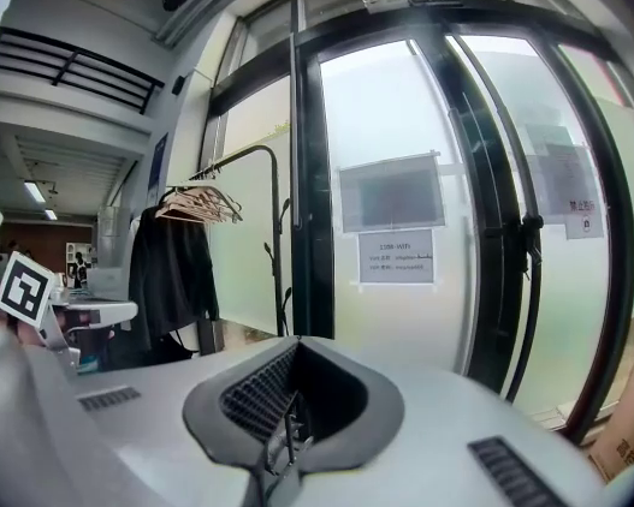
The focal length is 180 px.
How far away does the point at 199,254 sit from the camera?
0.95 m

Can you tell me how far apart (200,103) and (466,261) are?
2097mm

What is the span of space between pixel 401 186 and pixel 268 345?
773 millimetres

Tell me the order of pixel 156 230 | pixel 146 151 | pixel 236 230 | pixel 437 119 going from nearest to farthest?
pixel 437 119
pixel 156 230
pixel 236 230
pixel 146 151

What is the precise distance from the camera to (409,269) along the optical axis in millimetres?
684

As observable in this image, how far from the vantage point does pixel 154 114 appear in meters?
1.30

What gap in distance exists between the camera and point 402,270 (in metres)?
0.69

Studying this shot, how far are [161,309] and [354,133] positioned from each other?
4.084ft

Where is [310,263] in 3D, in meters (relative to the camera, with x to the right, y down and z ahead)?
(-0.027, 0.047, 0.823)

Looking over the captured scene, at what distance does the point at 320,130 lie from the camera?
815 millimetres

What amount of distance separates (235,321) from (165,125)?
1.76 meters

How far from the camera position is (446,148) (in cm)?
59.9

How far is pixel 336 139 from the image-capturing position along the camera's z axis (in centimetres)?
79.9

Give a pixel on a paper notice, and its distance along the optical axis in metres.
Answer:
(396, 255), 0.705 metres

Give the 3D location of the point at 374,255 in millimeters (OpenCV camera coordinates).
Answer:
(240, 9, 740)

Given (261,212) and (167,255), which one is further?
(261,212)

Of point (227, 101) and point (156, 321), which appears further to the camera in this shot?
point (227, 101)

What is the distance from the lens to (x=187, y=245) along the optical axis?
2.854 feet
